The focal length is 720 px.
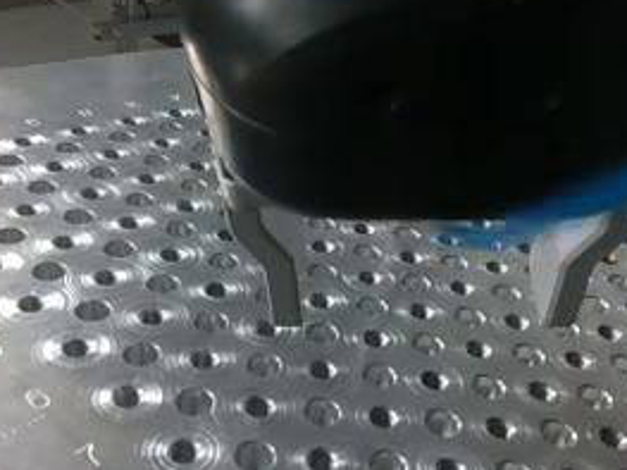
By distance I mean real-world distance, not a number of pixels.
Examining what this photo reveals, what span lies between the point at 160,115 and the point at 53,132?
0.043m

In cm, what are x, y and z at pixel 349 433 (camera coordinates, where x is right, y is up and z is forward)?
(0.8, -4.4, 15.9)

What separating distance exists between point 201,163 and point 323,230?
0.182 ft

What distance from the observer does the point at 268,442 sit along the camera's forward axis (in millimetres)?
154

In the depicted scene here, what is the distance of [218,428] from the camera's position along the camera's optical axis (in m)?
0.156

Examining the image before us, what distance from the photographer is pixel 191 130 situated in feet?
0.921

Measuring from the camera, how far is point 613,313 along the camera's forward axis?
0.214 meters

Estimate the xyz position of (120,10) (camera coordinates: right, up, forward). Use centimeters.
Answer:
(-49.5, 57.7, 196.1)

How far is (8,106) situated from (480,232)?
0.575 feet

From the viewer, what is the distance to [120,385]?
163 mm

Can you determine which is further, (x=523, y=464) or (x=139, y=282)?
(x=139, y=282)

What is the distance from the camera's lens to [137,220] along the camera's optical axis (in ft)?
0.729

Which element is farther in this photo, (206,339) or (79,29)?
(79,29)

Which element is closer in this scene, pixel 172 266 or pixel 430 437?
pixel 430 437

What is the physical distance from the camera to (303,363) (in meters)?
0.177

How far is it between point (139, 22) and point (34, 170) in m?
1.825

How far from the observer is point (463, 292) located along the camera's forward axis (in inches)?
8.52
